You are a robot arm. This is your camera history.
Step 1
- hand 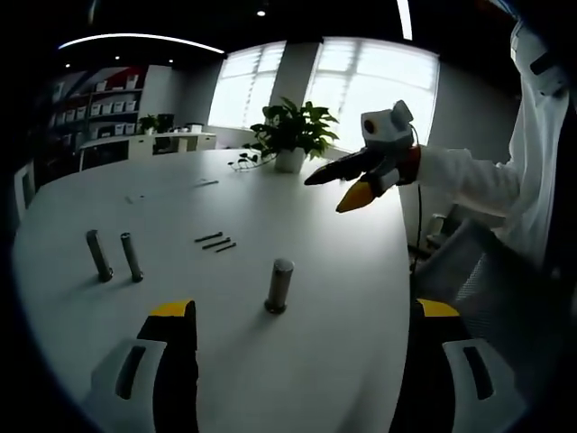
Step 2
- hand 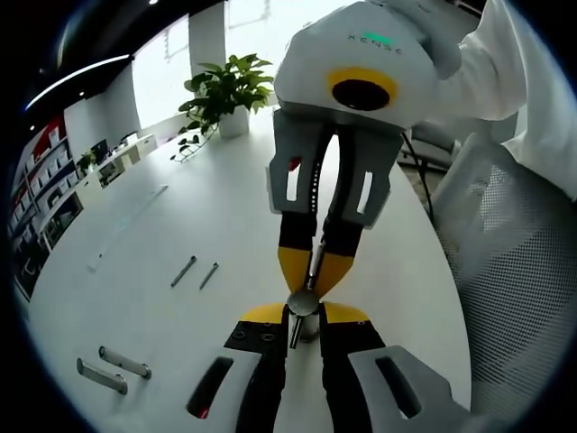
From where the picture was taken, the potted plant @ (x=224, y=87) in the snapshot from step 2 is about fifty-six centimetres away.
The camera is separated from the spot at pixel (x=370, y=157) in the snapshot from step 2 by eleven centimetres.
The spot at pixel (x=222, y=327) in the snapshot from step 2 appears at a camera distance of fifteen centimetres.
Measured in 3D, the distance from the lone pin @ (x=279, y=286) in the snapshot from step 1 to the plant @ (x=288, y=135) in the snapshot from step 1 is seventy-five centimetres.
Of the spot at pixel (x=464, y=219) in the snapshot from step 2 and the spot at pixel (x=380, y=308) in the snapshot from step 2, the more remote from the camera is the spot at pixel (x=464, y=219) in the snapshot from step 2.
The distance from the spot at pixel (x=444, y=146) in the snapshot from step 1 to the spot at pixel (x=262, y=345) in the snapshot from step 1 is two hundred fifty-six centimetres.
